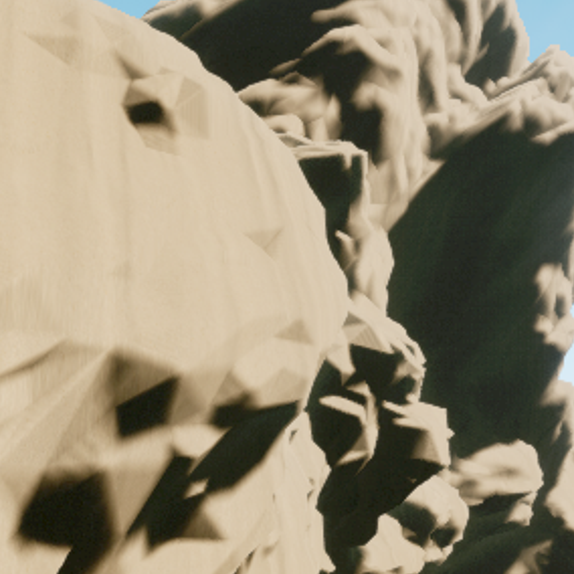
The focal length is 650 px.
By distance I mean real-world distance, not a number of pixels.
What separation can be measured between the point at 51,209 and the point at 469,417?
3151 centimetres

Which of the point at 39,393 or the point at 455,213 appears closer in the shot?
the point at 39,393

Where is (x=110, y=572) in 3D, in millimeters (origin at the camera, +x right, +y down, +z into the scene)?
(-1850, 2984, 7411)

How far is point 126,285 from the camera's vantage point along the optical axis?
7663 millimetres

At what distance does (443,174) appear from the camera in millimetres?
31134

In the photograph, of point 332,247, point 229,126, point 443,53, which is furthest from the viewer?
point 443,53

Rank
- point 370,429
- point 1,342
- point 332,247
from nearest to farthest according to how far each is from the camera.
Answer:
1. point 1,342
2. point 370,429
3. point 332,247

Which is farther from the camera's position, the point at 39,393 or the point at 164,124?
the point at 164,124

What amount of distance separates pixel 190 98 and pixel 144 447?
20.0 feet

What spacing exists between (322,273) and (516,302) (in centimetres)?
2837

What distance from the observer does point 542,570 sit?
39.0 m

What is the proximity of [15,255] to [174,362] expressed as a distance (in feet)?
6.51

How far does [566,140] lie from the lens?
3274cm

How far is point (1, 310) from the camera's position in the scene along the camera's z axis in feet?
21.1

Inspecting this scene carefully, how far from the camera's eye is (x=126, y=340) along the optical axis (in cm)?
719

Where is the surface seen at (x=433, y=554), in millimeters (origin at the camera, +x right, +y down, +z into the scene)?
(6095, 10755, 27571)

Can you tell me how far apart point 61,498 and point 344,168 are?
13.5 metres

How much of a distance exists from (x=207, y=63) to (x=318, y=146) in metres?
11.2

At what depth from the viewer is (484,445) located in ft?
117

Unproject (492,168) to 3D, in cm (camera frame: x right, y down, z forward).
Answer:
(1060, -617, 3215)

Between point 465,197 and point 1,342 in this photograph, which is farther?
point 465,197

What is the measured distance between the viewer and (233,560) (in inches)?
338

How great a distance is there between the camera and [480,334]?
3571cm
